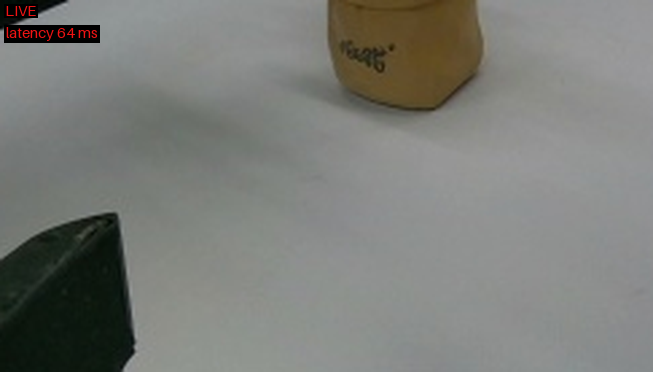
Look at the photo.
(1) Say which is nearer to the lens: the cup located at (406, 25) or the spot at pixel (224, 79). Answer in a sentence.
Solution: The closer one is the cup located at (406, 25).
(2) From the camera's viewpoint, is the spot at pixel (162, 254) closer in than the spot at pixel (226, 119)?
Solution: Yep.
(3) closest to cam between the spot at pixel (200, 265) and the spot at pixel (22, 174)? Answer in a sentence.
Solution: The spot at pixel (200, 265) is the nearer one.
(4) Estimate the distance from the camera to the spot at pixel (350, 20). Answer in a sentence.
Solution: The depth is 29.4cm.
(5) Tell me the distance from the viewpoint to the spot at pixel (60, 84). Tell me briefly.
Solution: About 44.3cm from the camera.
